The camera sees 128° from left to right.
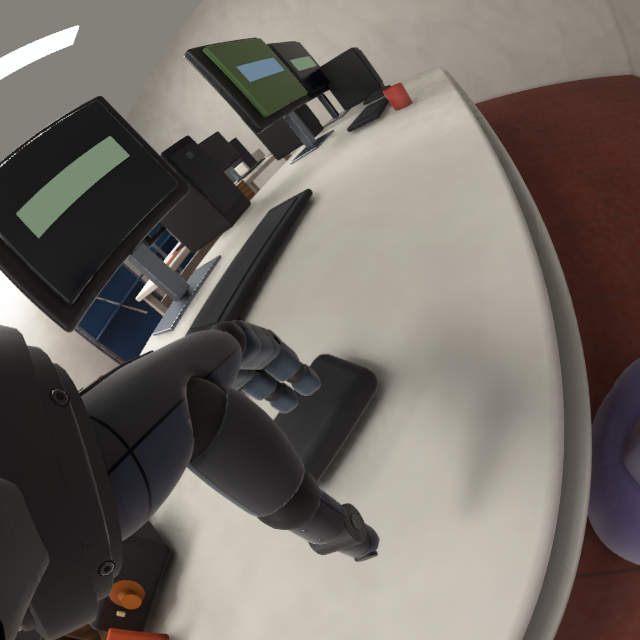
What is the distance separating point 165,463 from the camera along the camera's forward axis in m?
0.047

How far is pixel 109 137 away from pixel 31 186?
0.276 meters

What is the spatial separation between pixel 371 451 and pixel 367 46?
4061 millimetres

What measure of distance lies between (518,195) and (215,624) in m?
0.609

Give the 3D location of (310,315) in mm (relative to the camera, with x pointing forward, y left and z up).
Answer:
(340, 11, 5)

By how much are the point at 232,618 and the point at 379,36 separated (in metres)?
4.224

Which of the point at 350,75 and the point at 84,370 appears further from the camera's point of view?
the point at 84,370

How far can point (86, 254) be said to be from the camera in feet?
1.726

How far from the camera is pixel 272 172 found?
437.2 cm

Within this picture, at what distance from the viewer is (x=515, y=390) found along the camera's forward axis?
0.492 ft

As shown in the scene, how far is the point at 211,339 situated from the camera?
0.092 metres

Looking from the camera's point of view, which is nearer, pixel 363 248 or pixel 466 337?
pixel 466 337

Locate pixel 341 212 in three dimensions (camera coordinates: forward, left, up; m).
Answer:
(0.483, -0.038, 0.191)

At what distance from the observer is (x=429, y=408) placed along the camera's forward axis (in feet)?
0.599

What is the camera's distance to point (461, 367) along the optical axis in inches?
7.32

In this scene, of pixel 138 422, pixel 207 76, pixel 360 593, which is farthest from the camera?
pixel 207 76

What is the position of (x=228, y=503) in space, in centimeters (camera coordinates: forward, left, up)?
(22.8, 8.9, -17.8)

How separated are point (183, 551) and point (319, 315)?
31.7 cm

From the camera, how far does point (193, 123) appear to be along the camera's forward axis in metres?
3.802

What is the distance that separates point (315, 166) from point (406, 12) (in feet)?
10.744

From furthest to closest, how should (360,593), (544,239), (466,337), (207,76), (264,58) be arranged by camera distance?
(264,58), (207,76), (544,239), (466,337), (360,593)

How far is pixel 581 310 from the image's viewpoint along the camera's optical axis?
71.9 cm

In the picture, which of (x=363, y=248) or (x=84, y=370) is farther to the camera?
(x=84, y=370)
